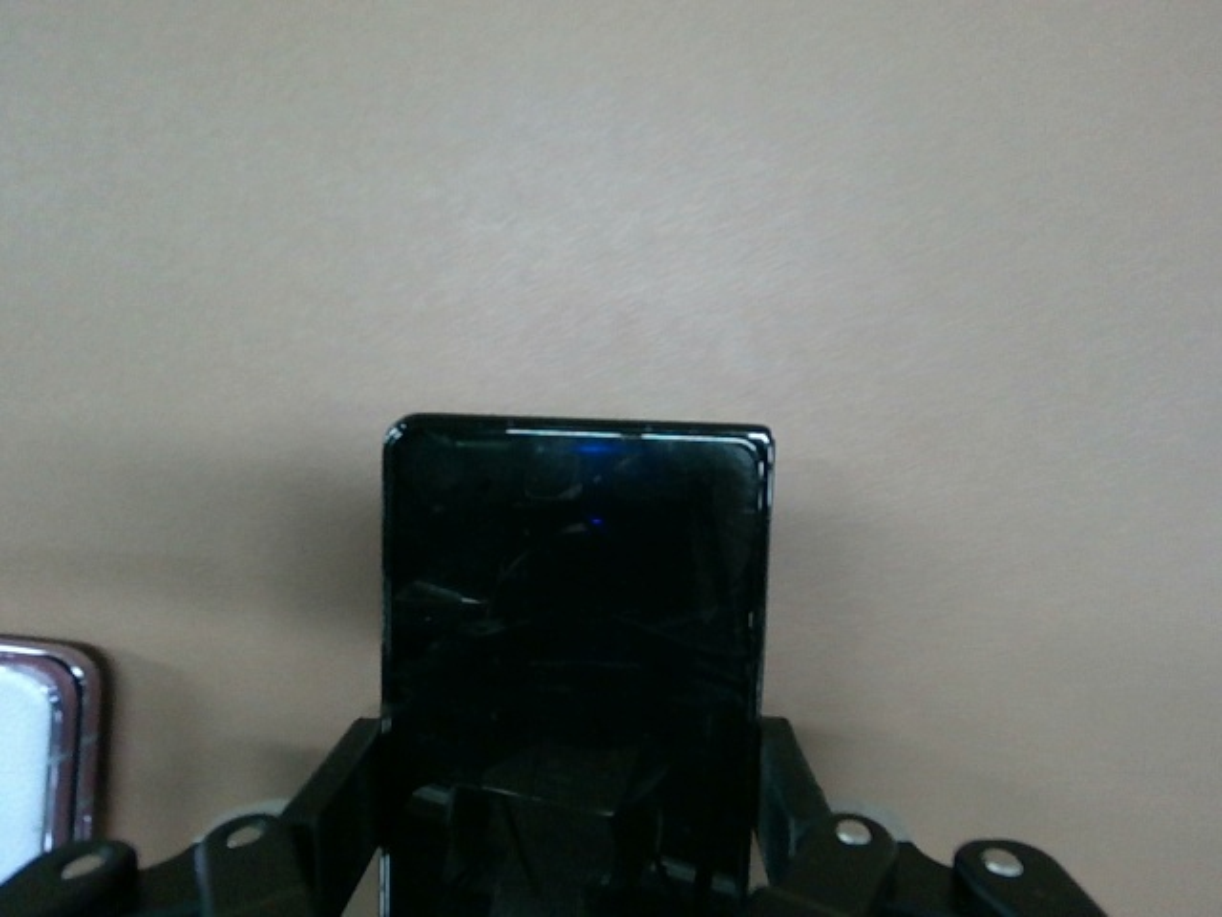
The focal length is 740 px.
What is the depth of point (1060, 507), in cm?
16.3
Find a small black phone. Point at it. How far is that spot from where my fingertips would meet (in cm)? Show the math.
Where the fingertips would meet: pixel (570, 746), depth ≈ 16.4 cm
Small black phone: pixel (575, 564), depth ≈ 12.8 cm
Ahead = object depth − fingertip depth = 12.8 − 16.4 = -3.6 cm
Right of the fingertips ≈ 0.3 cm
Down from the fingertips ≈ -4.5 cm
Total distance = √(ahead² + right² + down²) = √((-3.6)² + 0.3² + (-4.5)²) = 5.8 cm
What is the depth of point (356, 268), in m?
0.151
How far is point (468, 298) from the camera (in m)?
0.153
